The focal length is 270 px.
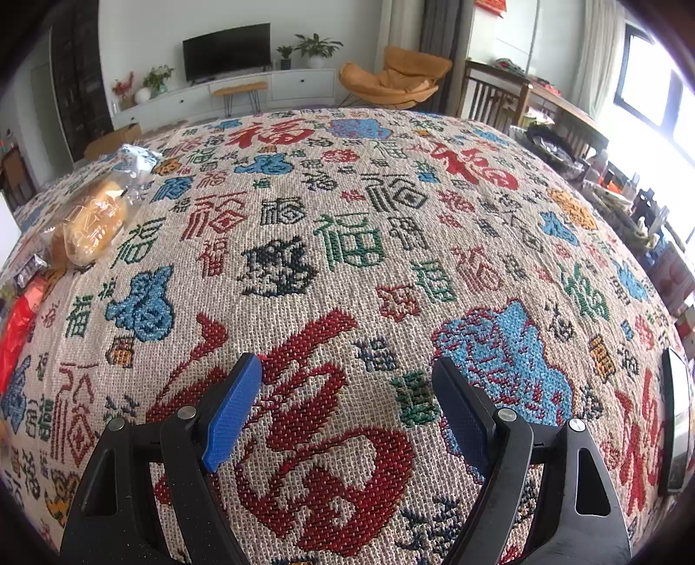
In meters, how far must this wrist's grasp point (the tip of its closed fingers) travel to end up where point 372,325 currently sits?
0.02

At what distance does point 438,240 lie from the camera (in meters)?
0.18

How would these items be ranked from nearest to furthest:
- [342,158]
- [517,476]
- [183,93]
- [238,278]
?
1. [517,476]
2. [238,278]
3. [342,158]
4. [183,93]

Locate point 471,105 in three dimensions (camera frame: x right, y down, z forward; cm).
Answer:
(101.0, -145.3, 159.9)

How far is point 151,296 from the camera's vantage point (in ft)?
0.46

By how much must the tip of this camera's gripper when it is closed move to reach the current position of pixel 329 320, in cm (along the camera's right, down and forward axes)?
(-0.8, -2.0, 0.8)

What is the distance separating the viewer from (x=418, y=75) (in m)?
1.55

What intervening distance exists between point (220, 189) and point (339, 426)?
0.21 meters

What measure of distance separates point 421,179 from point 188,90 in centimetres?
273.8

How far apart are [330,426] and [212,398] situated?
52mm

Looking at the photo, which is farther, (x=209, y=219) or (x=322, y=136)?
(x=322, y=136)

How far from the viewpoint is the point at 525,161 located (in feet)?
1.09

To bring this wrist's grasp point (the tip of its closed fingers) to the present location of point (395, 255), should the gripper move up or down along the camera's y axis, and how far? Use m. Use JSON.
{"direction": "up", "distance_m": 0.057}

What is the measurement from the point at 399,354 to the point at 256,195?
169 millimetres

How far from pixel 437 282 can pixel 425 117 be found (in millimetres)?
413

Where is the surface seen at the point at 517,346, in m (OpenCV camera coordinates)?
(0.100, 0.034, 0.129)

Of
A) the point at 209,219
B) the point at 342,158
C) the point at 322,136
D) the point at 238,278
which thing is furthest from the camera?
the point at 322,136

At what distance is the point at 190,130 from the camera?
348 millimetres

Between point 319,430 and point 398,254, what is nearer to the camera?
point 319,430

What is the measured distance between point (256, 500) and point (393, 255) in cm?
15.4

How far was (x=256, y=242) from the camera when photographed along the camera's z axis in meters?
0.17

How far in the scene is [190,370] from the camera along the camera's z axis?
0.11 meters

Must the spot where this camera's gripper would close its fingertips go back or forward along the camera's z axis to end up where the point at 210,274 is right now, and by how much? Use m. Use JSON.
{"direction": "forward", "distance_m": 0.024}

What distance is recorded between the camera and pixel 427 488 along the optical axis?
8.6 cm

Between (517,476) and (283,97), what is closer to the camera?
(517,476)

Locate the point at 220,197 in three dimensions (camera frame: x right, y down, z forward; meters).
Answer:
(-0.107, -0.078, 0.205)

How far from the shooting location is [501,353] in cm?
12.7
